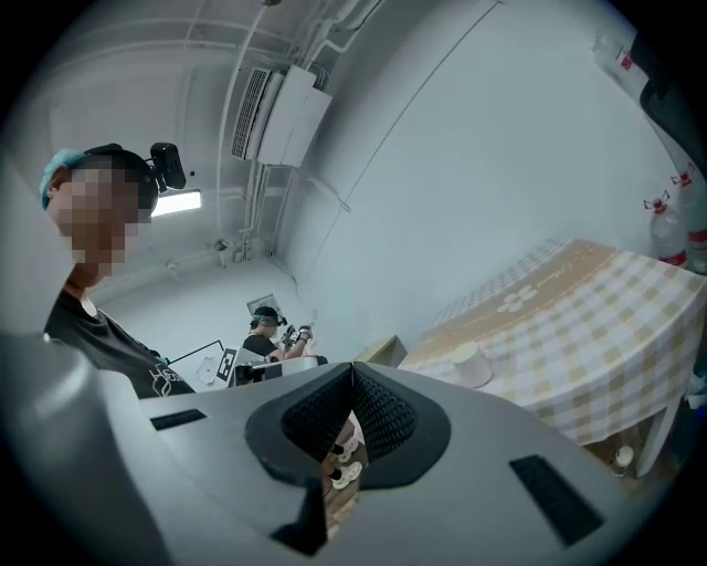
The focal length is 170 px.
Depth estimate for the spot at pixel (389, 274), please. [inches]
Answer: about 57.8in
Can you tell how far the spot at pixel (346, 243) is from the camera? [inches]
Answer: about 66.9in
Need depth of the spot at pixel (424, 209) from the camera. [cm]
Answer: about 107.8cm
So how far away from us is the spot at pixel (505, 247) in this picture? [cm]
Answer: about 78.8cm
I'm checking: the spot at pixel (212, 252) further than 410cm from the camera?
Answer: no
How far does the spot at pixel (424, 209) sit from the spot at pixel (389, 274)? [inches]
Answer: about 24.5in
